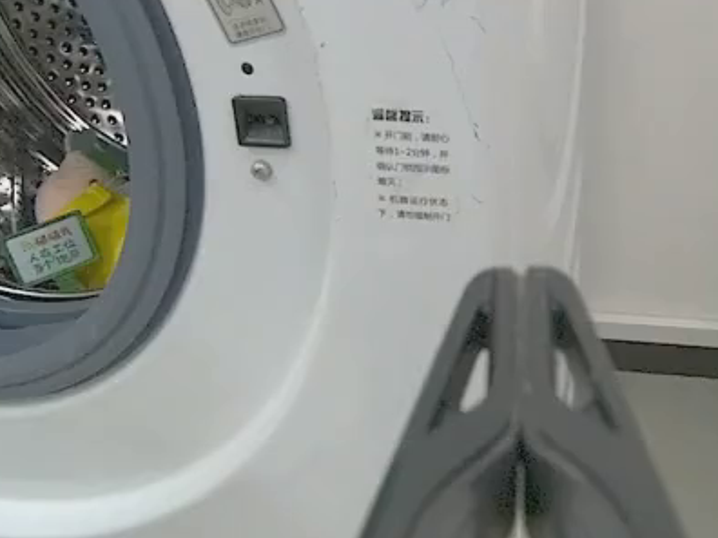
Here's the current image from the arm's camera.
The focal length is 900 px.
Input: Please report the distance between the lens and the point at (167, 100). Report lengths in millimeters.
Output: about 386 mm
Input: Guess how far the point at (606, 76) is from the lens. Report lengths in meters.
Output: about 0.814 m
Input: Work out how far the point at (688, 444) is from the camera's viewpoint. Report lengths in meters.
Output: about 0.863 m
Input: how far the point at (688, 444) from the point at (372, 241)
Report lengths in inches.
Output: about 24.5 in
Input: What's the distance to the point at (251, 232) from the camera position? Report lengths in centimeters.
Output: about 40.9 cm
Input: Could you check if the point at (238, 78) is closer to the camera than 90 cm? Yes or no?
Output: yes
